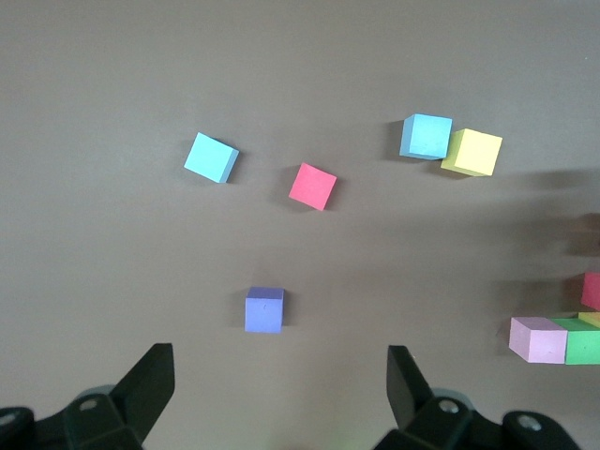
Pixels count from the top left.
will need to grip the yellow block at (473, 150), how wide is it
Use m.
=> 0.074 m
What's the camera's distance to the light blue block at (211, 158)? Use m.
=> 0.569 m
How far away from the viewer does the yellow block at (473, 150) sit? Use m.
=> 0.567 m
